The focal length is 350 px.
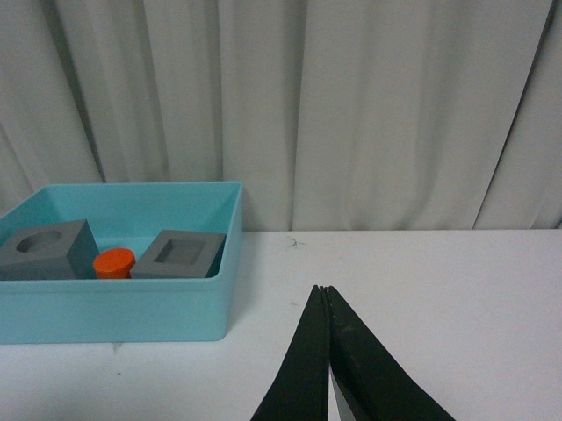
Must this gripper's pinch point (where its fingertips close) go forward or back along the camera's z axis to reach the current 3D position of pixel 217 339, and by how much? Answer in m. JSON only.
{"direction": "forward", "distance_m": 0.311}

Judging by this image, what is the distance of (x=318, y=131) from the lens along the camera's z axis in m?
0.50

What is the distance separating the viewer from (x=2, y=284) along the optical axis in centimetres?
35.3

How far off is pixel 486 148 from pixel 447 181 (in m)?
0.07

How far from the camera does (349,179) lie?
0.56 metres

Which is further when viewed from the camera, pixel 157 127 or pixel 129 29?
pixel 157 127

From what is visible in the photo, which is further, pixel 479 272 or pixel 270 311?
pixel 479 272

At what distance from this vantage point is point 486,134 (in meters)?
0.50

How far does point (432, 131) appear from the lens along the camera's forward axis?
51.5cm

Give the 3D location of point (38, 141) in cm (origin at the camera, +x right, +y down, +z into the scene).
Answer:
(-36.4, -11.0, 51.9)

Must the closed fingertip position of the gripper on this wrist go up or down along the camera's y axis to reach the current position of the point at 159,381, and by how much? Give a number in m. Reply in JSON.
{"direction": "down", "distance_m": 0.155}

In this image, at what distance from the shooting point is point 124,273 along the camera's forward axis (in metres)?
0.41

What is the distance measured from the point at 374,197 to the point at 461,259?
165 millimetres

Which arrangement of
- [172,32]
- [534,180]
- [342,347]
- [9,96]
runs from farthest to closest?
[534,180], [9,96], [172,32], [342,347]

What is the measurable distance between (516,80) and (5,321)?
27.20 inches

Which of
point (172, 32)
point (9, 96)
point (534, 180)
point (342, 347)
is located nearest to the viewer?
point (342, 347)

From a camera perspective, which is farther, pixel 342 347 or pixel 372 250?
pixel 372 250

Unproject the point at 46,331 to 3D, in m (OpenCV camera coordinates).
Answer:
(-0.270, 0.135, 0.398)

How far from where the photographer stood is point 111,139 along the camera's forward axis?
1.759ft

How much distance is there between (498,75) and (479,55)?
0.04 m

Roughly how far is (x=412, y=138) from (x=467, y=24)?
15.6 centimetres

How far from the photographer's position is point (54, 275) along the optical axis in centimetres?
42.8

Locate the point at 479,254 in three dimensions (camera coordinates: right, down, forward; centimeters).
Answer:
(31.7, 6.4, 55.4)

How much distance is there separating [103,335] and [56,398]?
0.07 metres

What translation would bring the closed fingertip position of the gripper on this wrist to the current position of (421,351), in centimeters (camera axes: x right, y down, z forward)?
(15.5, 13.6, 30.2)

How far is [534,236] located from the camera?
1.955 ft

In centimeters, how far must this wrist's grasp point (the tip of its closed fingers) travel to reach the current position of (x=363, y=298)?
39.7
